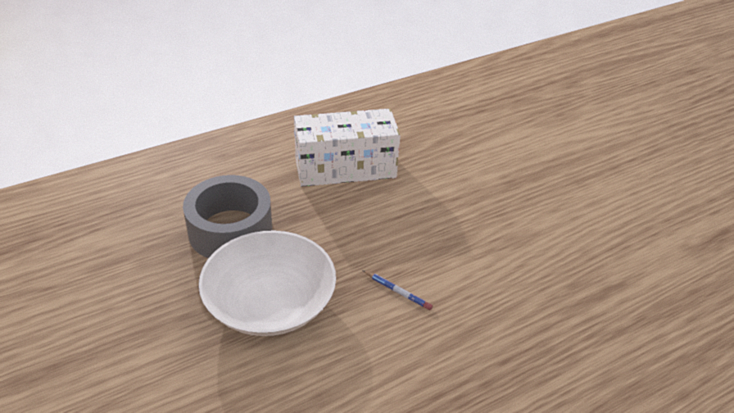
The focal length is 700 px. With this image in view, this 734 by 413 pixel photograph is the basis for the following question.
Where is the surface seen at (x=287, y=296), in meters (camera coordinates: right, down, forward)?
(-0.090, 0.103, 0.799)

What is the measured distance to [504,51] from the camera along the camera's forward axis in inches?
48.96

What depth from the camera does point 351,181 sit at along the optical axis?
0.958 m

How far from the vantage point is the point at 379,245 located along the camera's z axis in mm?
871

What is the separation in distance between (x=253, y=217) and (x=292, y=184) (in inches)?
5.22

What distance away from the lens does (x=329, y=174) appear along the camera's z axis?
94.2 cm

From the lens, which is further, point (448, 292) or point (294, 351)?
point (448, 292)

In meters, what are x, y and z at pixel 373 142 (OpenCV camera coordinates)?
(0.008, -0.085, 0.919)

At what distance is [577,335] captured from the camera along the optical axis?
2.552 ft

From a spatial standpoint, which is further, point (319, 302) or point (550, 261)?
point (550, 261)

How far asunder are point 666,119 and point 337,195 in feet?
1.815

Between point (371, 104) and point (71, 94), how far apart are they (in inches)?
73.70

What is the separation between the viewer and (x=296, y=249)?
32.32 inches

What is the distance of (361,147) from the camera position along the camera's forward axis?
0.921 m

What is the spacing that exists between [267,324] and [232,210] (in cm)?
19.9

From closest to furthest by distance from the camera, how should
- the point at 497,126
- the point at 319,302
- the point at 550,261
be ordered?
the point at 319,302
the point at 550,261
the point at 497,126

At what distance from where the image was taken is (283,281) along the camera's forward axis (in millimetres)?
815
